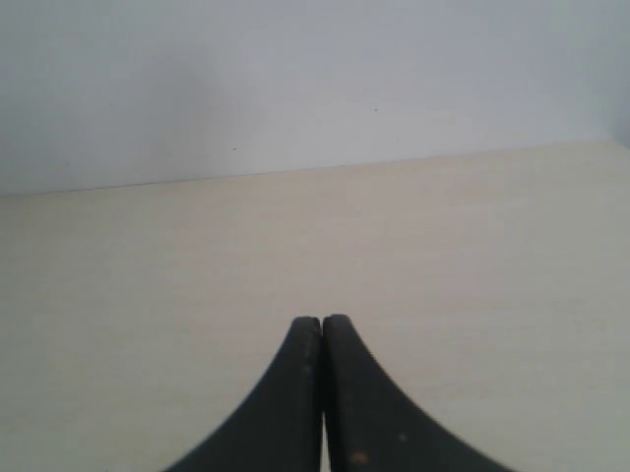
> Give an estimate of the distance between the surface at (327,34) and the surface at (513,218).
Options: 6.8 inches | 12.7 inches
12.7 inches
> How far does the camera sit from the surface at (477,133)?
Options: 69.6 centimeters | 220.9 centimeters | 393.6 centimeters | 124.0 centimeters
69.6 centimeters
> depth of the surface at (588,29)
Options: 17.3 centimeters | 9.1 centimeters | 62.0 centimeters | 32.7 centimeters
62.0 centimeters
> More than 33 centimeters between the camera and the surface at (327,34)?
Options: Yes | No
Yes
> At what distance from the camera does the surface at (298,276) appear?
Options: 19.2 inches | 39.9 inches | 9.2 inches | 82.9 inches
19.2 inches
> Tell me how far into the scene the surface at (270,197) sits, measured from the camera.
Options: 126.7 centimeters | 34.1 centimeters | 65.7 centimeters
65.7 centimeters
